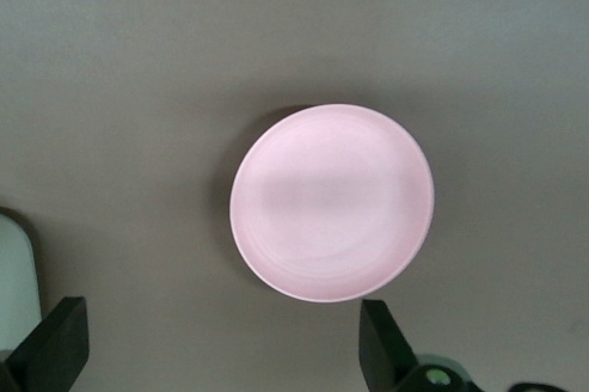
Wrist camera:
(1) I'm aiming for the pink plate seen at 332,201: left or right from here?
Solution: right
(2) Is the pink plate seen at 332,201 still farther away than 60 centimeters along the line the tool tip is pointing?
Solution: No
